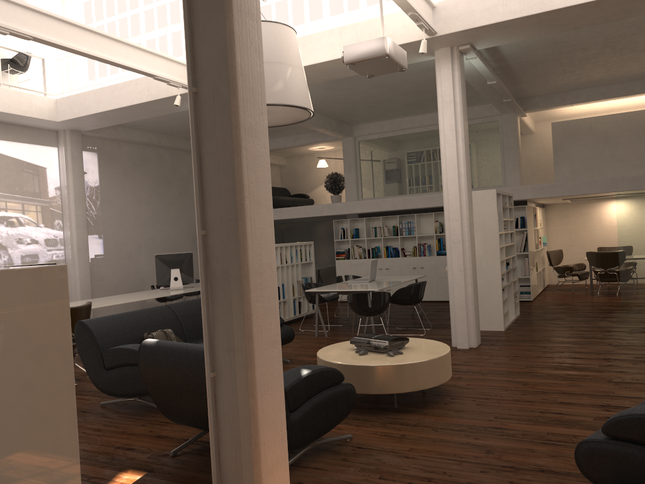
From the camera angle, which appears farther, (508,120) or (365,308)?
(508,120)

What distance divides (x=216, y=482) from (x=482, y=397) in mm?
3779

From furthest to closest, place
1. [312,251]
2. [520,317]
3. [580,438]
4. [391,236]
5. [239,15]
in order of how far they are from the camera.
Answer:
[391,236] → [312,251] → [520,317] → [580,438] → [239,15]

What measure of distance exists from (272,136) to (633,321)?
11.5 metres

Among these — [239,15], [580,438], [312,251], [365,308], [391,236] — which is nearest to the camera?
[239,15]

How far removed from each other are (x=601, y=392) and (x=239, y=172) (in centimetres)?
520

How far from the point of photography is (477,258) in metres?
10.8

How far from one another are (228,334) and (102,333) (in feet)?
13.4

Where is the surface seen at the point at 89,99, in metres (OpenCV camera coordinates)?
(-5.09, -3.10, 12.19)

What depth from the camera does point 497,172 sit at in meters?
15.3

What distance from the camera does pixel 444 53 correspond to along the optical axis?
926 cm

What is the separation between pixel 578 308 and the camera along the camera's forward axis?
42.2ft

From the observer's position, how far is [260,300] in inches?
147

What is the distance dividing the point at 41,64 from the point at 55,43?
626 cm

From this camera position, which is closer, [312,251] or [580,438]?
[580,438]

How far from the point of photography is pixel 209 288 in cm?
374

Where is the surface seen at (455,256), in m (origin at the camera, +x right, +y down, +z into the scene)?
(2.21, 0.25, 9.29)

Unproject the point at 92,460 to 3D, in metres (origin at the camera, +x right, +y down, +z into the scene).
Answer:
(-2.19, 2.08, 5.32)

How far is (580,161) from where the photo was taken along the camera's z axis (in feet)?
48.2

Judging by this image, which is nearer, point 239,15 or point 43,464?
point 43,464

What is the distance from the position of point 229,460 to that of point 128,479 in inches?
65.1

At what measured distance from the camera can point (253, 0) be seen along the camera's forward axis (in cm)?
384

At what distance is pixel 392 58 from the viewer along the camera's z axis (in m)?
6.47
